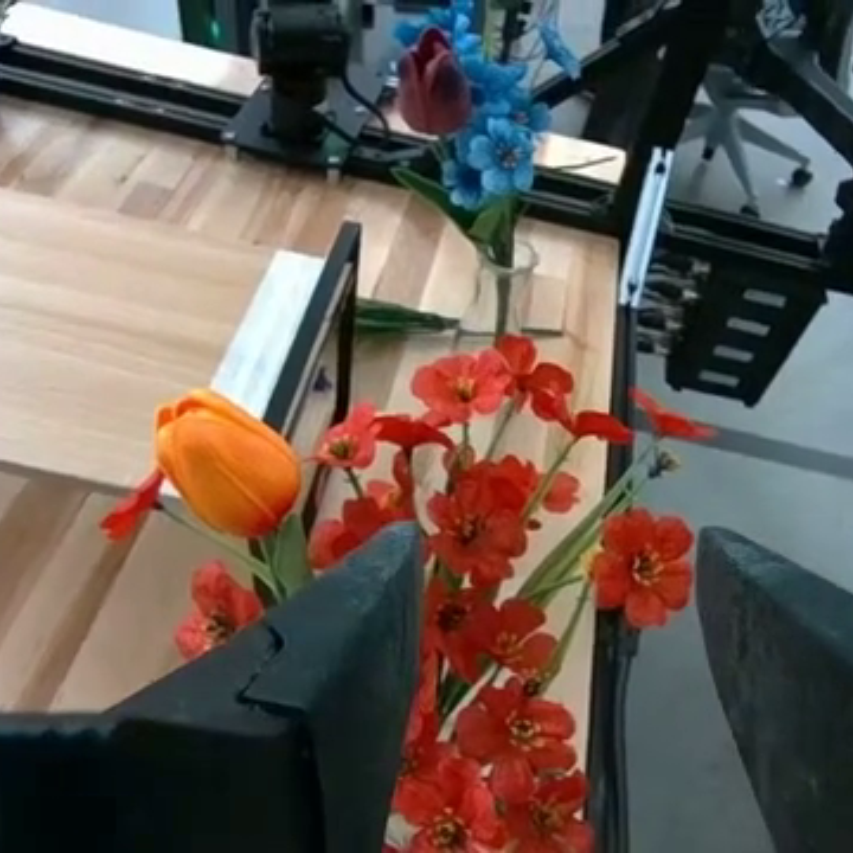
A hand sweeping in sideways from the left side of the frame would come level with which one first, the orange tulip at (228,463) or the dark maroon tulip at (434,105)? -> the orange tulip
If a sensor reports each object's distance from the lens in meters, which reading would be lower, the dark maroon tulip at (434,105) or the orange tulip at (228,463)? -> the orange tulip
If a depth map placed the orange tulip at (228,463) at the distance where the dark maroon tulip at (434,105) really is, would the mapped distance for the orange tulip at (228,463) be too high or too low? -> too high
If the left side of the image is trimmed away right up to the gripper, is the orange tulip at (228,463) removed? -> yes
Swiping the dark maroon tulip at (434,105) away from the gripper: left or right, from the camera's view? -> left
